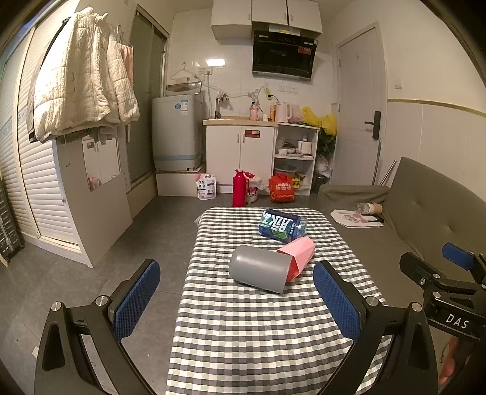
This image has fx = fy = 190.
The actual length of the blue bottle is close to 5 inches.
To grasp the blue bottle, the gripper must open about 3 inches.
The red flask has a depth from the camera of 65 inches.
